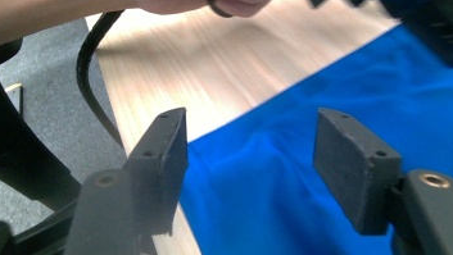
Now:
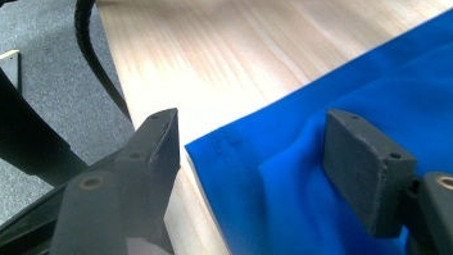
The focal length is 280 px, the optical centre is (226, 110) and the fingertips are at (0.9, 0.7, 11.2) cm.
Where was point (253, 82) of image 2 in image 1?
[216, 107]
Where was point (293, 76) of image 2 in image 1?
[246, 100]
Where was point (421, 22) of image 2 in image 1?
[345, 57]
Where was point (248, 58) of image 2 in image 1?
[213, 88]
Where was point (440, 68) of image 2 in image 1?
[355, 90]
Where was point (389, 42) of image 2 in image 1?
[321, 71]
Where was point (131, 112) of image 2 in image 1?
[124, 139]
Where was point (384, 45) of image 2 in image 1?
[317, 74]
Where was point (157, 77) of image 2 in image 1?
[142, 107]
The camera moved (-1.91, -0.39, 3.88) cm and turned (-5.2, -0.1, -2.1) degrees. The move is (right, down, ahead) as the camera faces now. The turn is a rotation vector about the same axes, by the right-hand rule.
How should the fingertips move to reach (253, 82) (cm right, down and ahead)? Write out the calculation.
Match in image 1: (216, 107)
Lens distortion: small
Without the rotation = (216, 107) rotated by (5.2, 0.1, 2.1) degrees = (217, 81)
Parallax in x = 217 - 253 = -36 px
Pixels from centre = 217 - 226 = -9 px
Depth = (focal length × move right - pixels from centre × move ahead) / parallax = (280 × (-1.91) - (-9) × 3.88) / (-36) = (-534.8 - (-34.92)) / (-36) = -499.88 / (-36) = 13.9 cm
Right of the camera = (x - centre x) × depth / focal length = (253 - 226) × 13.9 / 280 = 1.3 cm
Down from the camera = (y - centre y) × depth / focal length = (82 - 110) × 13.9 / 280 = -1.4 cm
From the fingertips = (right, down, depth) - fingertips = (1.3, -1.4, 13.9) - (0.9, 0.7, 11.2) = (0.4, -2.1, 2.7) cm
Between the fingers? no
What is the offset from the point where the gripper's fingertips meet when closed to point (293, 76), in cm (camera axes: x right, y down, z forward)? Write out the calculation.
Match in image 1: (246, 100)
Lens distortion: small
Without the rotation = (246, 100) rotated by (5.2, 0.1, 2.1) degrees = (247, 75)
Parallax in x = 247 - 293 = -46 px
Pixels from centre = 247 - 226 = 21 px
Depth = (focal length × move right - pixels from centre × move ahead) / parallax = (280 × (-1.91) - 21 × 3.88) / (-46) = (-534.8 - 81.48) / (-46) = -616.28 / (-46) = 13.4 cm
Right of the camera = (x - centre x) × depth / focal length = (293 - 226) × 13.4 / 280 = 3.2 cm
Down from the camera = (y - centre y) × depth / focal length = (76 - 110) × 13.4 / 280 = -1.6 cm
From the fingertips = (right, down, depth) - fingertips = (3.2, -1.6, 13.4) - (0.9, 0.7, 11.2) = (2.3, -2.3, 2.2) cm
Between the fingers? no
